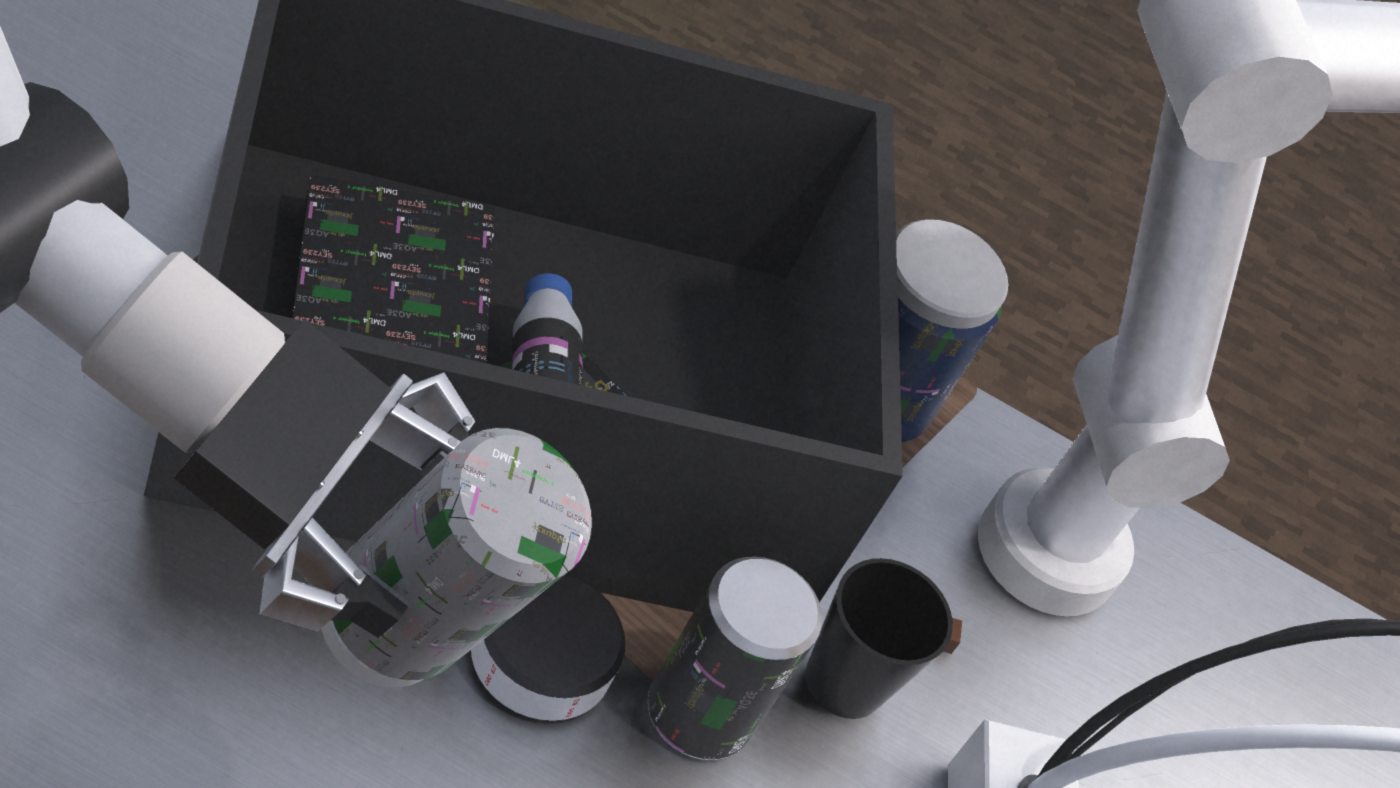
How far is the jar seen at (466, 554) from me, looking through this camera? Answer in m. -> 0.98 m
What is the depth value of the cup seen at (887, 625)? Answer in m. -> 1.42 m
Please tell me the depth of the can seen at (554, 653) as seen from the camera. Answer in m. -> 1.33 m
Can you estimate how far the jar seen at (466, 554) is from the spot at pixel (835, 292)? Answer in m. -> 0.55 m
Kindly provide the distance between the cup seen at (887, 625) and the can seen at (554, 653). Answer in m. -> 0.22 m
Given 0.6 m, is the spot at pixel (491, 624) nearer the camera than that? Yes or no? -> No
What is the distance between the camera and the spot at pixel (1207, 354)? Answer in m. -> 1.34 m
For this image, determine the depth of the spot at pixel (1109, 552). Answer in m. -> 1.52 m
